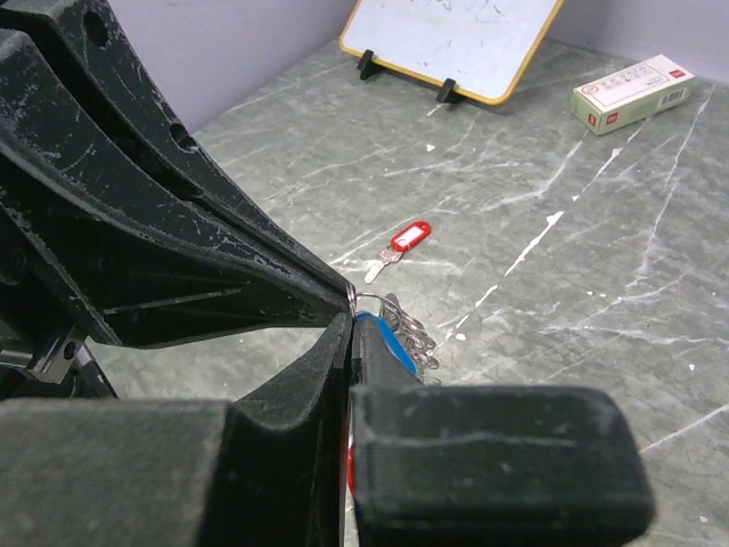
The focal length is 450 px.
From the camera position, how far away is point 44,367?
138mm

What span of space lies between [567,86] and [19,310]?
0.616m

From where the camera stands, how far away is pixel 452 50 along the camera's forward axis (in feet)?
1.884

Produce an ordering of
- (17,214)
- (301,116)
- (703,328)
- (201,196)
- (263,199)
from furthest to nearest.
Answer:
1. (301,116)
2. (263,199)
3. (703,328)
4. (201,196)
5. (17,214)

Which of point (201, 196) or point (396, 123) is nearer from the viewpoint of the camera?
point (201, 196)

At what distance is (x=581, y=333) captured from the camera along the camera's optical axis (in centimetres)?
37.6

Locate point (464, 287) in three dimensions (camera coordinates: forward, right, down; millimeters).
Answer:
(423, 86, 16)

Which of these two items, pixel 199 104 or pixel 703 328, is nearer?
pixel 703 328

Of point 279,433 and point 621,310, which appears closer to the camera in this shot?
point 279,433

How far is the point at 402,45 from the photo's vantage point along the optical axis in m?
0.617

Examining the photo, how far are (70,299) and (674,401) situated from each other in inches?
15.11

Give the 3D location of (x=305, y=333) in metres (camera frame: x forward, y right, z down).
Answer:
(0.426, -0.064, 0.060)

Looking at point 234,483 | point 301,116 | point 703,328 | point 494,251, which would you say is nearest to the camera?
point 234,483

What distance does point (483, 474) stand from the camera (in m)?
0.030

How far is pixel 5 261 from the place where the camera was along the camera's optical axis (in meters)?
0.108

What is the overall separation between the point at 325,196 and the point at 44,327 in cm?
40.7

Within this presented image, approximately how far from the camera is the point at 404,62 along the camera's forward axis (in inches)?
24.10

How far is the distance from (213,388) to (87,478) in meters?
0.411

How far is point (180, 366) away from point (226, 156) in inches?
12.28

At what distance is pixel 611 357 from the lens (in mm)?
359

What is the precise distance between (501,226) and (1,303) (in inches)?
16.17

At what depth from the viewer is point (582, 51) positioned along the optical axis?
60.8 cm

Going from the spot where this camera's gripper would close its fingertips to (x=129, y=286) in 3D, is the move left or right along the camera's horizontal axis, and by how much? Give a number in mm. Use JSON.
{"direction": "left", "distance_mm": 74}

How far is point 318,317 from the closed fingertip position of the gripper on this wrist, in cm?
1.9

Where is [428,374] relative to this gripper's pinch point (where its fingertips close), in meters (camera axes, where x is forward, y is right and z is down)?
(0.228, 0.050, 0.071)

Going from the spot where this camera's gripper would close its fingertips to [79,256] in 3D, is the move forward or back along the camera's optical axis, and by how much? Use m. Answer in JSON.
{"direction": "back", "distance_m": 0.027}

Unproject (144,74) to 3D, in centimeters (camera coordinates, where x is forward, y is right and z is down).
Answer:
(12.2, -6.3, -5.4)
